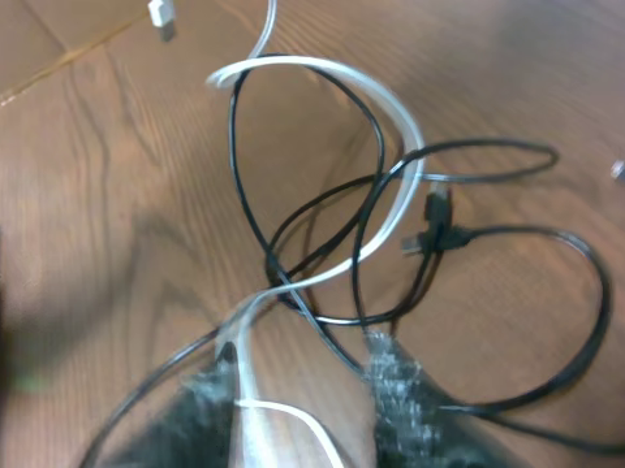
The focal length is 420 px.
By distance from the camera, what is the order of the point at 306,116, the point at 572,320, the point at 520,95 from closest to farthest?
the point at 572,320 < the point at 520,95 < the point at 306,116

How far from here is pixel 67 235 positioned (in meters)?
0.415

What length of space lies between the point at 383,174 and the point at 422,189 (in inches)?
1.34

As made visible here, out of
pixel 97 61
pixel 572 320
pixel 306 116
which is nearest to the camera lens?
pixel 572 320

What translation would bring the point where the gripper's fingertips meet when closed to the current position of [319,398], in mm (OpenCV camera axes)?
(8, 61, 151)

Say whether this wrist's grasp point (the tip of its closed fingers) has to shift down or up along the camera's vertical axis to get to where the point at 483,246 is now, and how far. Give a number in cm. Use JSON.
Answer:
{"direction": "up", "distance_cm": 2.7}

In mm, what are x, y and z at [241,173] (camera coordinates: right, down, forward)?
(-65, -55, 385)

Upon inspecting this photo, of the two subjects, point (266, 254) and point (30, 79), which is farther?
point (30, 79)

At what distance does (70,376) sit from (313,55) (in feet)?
1.278

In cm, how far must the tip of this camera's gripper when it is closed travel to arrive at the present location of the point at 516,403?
16.7

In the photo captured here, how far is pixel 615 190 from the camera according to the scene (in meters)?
0.266

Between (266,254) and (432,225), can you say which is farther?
(266,254)

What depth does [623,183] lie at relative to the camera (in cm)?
26.7

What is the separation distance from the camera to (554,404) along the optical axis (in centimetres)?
21.0

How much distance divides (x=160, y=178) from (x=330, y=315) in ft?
0.804

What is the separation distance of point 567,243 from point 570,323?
51mm

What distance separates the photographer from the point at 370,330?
0.261 metres

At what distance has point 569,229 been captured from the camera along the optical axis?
0.260 m

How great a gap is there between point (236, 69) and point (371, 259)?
0.326 m

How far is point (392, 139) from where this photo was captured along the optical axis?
351 millimetres

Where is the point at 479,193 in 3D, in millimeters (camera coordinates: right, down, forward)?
(115, -28, 295)

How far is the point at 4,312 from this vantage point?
0.377 metres

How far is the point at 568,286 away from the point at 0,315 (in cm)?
45.5

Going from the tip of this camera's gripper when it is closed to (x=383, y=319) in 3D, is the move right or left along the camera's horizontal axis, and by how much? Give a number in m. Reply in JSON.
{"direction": "right", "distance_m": 0.047}

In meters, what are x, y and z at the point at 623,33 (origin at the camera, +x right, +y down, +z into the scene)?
(0.246, -0.160, 0.342)

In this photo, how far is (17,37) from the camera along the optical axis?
65.8cm

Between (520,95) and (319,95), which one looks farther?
(319,95)
